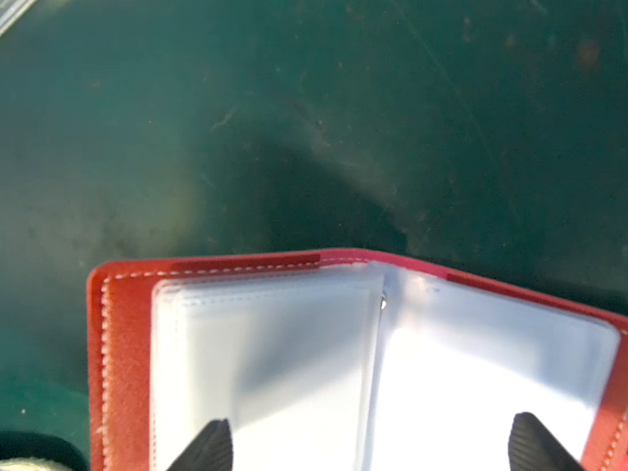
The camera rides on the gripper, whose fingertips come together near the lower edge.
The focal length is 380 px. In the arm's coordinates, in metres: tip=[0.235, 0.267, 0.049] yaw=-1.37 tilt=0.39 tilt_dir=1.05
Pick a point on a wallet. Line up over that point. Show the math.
Wallet: at (371, 364)
Going straight down, the gripper lands at: (391, 397)
Gap right in the picture ~ -0.005 m
Gap up in the picture ~ 0.012 m
Picture right, in the arm's axes = (cos(yaw), sin(yaw)) = (cos(-1.37), sin(-1.37)) = (0.199, -0.980)
Picture up, in the arm's axes = (-sin(yaw), cos(yaw)) = (0.980, 0.199)
Move = gap right * picture right + gap up * picture up = -0.005 * (0.199, -0.980) + 0.012 * (0.980, 0.199) = (0.011, 0.007) m
New position = tip + move = (0.235, 0.267) + (0.011, 0.007) = (0.246, 0.274) m
Distance to move = sqrt(0.011**2 + 0.007**2) = 0.013 m
Already lined up (within 0.02 m)? 0.013 < 0.02, so yes
